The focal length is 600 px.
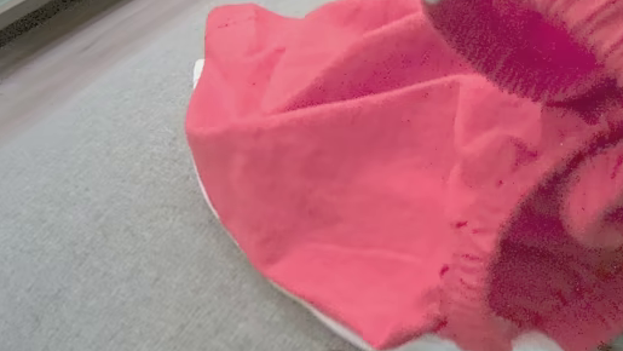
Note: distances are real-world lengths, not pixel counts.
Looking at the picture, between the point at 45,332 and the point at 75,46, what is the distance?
1892 millimetres

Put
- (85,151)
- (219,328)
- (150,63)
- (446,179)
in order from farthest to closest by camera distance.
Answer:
(150,63), (85,151), (219,328), (446,179)

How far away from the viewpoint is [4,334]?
0.308 m

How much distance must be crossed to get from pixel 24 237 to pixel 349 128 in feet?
0.710

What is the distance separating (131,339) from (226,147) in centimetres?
8.6

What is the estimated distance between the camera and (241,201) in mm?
236

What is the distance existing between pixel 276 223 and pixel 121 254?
0.333ft

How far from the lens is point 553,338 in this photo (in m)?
0.142

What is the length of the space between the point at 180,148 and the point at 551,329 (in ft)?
0.786

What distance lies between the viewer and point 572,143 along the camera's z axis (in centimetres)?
12.4

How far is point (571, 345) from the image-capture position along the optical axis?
0.141 m

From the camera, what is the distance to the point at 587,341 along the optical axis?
14.1cm

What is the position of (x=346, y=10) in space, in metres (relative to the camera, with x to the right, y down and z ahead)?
(0.018, -0.073, 0.296)

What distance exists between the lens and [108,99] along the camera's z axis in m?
0.447

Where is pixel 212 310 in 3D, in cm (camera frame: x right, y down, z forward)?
(-3.8, 5.1, 23.7)

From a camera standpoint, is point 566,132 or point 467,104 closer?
point 566,132

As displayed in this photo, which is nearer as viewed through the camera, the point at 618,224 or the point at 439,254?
the point at 618,224

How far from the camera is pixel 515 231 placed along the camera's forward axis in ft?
0.458

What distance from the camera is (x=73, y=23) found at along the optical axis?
7.469 ft

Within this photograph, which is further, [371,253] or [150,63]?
[150,63]

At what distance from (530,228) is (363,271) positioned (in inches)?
2.78

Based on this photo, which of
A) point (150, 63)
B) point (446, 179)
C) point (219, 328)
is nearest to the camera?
point (446, 179)

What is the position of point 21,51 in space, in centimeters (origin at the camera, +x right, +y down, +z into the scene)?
(-87.3, -35.7, 222.6)
